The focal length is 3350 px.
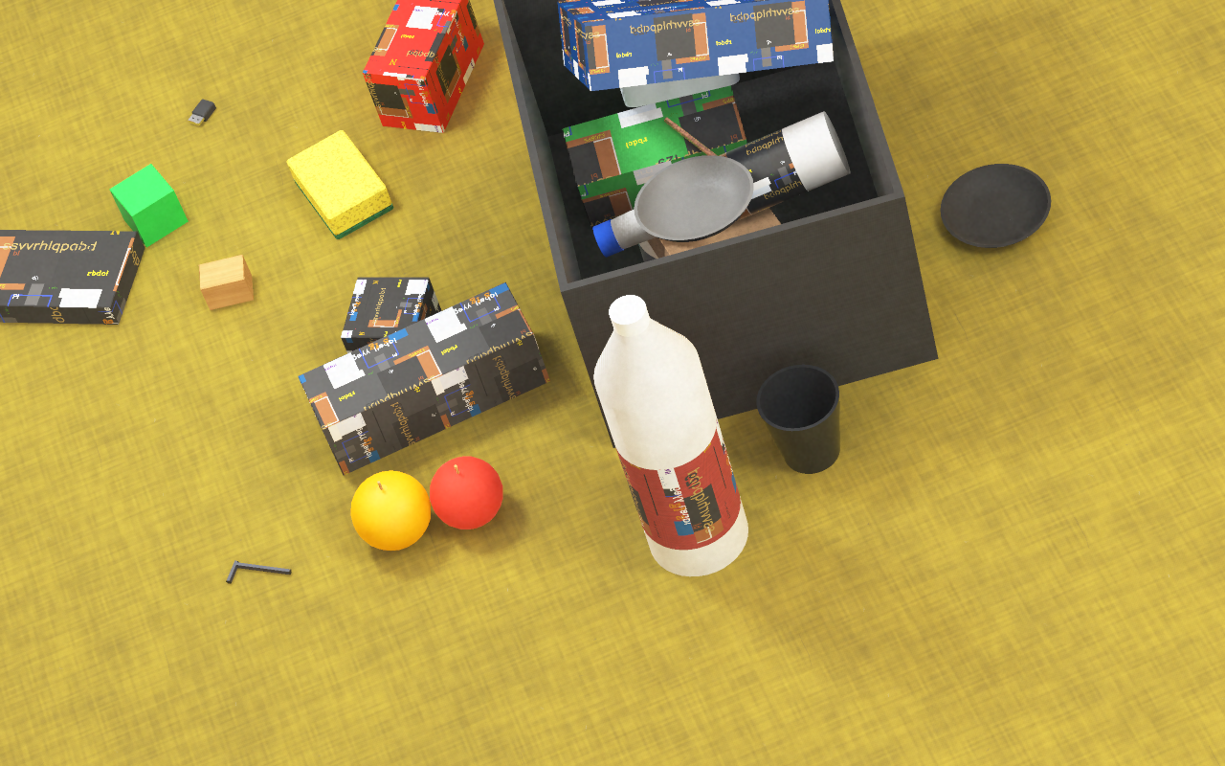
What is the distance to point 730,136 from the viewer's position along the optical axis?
3.07 meters

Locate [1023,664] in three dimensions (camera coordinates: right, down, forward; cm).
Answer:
(33.9, 23.2, 275.8)

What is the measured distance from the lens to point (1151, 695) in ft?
8.91

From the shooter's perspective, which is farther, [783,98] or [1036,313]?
[783,98]

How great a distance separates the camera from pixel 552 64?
10.385 ft

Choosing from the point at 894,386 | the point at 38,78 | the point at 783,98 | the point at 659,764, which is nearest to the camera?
the point at 659,764

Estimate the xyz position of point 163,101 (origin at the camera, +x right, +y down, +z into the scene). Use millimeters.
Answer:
(-454, -285, 3381)

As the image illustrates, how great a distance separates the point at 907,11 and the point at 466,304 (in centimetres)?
55.1

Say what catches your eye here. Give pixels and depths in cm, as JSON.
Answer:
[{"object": "block", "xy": [226, 281], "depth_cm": 316.4}, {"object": "cup", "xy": [802, 416], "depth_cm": 294.1}]

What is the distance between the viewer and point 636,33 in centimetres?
289.1

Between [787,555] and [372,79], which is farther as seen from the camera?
[372,79]

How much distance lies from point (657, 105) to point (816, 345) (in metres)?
0.31

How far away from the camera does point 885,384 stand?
9.738ft

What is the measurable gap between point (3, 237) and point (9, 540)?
35.4cm

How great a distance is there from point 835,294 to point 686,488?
9.13 inches

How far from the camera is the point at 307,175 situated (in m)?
3.23

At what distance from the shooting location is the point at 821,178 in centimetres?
295.1

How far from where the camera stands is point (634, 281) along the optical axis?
282.4cm
